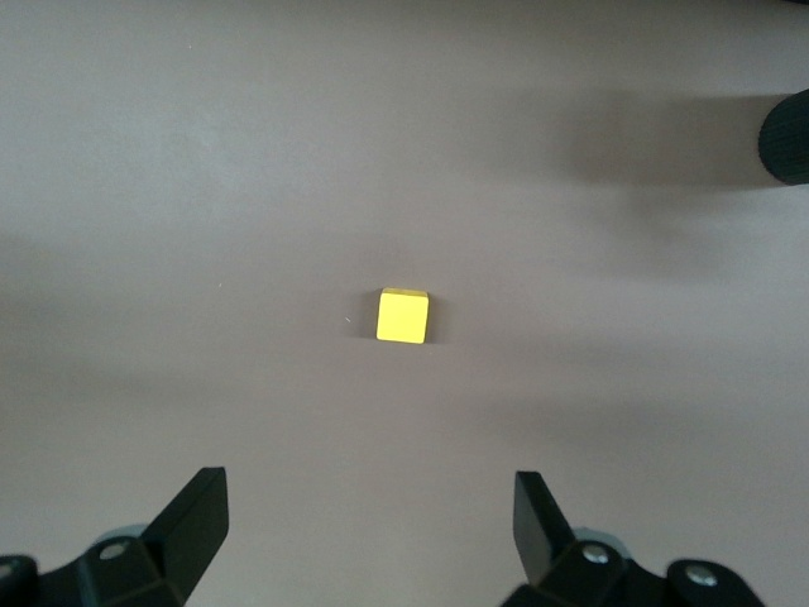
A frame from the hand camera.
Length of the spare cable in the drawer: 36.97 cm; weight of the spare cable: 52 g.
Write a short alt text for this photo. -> A small yellow block sits on a plain grey surface in front of two black gripper fingers.
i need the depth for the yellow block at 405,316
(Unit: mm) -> 515 mm
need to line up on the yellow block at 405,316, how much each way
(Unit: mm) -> right: 11 mm, up: 7 mm
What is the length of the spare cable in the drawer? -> 36.97 cm
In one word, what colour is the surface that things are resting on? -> Grey
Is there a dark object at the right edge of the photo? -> Yes, there is.
